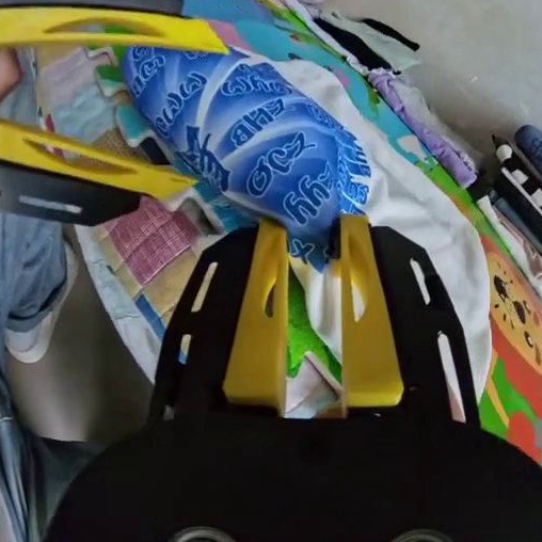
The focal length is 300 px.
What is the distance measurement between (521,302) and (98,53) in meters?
0.935

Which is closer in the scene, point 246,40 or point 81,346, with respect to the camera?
point 246,40

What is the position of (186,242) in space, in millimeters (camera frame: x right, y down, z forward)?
(-82, -26, 286)

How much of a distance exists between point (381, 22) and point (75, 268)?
1.480 m

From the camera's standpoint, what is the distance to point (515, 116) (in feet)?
2.607

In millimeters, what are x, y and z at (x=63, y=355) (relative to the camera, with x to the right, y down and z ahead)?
(-580, 253, 731)

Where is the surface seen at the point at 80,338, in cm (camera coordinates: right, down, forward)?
(-54.4, 20.8, 77.3)

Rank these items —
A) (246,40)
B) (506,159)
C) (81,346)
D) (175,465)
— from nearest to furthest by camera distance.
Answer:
(175,465), (246,40), (506,159), (81,346)

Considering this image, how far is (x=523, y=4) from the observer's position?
1.767 ft

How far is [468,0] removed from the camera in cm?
66.6

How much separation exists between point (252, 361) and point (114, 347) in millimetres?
883

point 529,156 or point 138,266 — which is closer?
point 138,266

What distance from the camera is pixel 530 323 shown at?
512 mm

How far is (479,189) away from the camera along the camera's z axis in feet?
2.393

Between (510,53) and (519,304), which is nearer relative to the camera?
(519,304)

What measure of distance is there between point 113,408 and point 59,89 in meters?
0.756

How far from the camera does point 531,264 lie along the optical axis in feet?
2.141

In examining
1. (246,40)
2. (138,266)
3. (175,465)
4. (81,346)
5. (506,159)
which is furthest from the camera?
(81,346)

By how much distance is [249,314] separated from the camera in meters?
0.081

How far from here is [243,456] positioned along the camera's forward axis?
51 millimetres

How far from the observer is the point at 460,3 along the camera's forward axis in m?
0.694

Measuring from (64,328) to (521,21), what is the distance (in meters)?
1.852

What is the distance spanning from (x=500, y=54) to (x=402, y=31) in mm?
428
